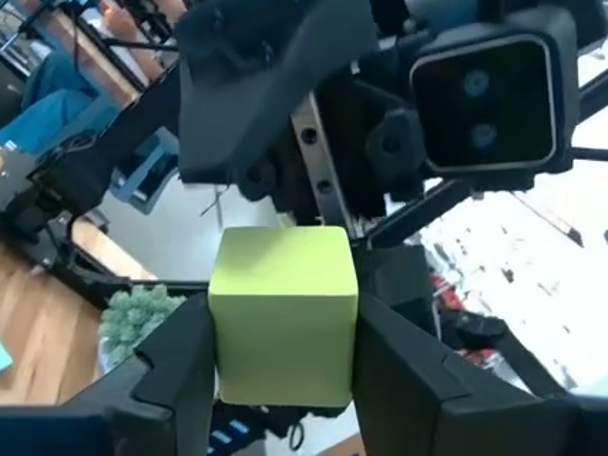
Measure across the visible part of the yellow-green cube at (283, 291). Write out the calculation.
Real span ≈ 4.2 cm
Endpoints: (283, 227), (283, 405)
Apparent span = 405 − 227 = 178 px
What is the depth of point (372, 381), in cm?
8.3
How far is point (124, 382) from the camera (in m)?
0.07
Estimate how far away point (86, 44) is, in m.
1.48
